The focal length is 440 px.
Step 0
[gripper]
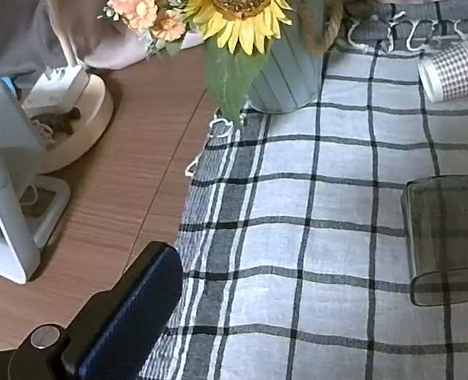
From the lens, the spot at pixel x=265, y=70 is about 43.9 centimetres away.
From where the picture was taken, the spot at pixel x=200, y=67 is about 61.9 centimetres away.
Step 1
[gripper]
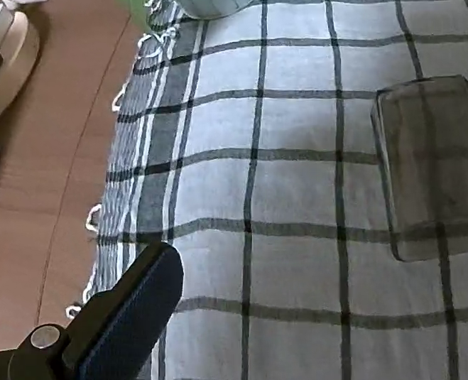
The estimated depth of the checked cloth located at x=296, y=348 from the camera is 24.3 centimetres.
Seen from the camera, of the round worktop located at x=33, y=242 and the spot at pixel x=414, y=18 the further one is the round worktop located at x=33, y=242.
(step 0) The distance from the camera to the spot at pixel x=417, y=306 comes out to 30.7 centimetres.
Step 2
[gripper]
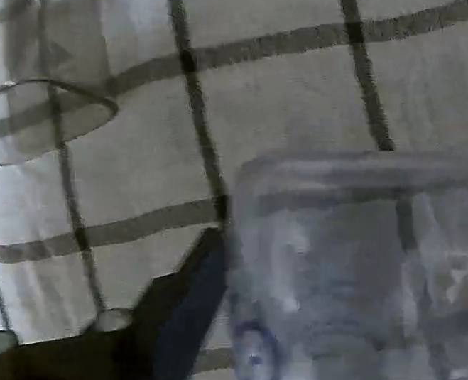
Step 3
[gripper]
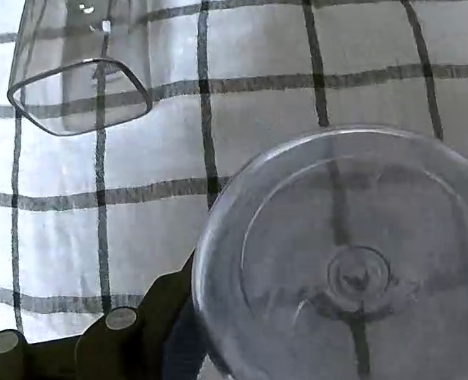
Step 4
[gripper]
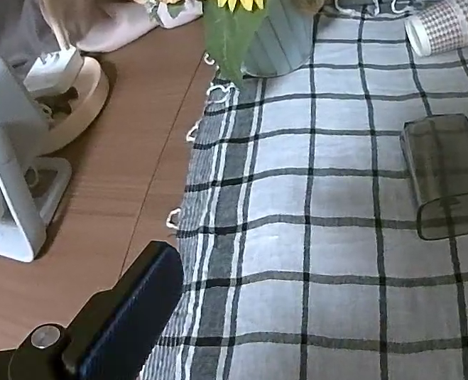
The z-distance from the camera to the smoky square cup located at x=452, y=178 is 29.1 centimetres.
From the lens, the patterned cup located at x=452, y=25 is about 40.6 centimetres away.
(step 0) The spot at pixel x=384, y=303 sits 32.5 centimetres from the camera.
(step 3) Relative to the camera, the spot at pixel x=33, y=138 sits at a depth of 23.8 centimetres.
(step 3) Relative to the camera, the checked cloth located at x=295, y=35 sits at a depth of 22.1 centimetres.
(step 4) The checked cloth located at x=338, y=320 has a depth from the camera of 31.7 centimetres.
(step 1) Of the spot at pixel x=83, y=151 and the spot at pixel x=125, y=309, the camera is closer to the spot at pixel x=125, y=309.
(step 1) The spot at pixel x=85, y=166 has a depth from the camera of 37.2 centimetres.
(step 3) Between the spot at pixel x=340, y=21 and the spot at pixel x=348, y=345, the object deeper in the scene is the spot at pixel x=340, y=21.
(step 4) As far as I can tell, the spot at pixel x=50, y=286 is 43.1 centimetres from the camera.
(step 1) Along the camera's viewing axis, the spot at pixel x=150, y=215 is 31.7 centimetres out.
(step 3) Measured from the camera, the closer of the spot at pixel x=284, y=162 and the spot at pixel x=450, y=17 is the spot at pixel x=284, y=162.
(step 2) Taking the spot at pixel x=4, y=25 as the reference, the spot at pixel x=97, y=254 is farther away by 5.4 centimetres.
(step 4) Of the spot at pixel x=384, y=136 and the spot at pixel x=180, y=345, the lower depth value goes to the spot at pixel x=180, y=345.
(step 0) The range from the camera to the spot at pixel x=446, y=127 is 41.1 centimetres.
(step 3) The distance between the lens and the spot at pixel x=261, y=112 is 21.5 centimetres.
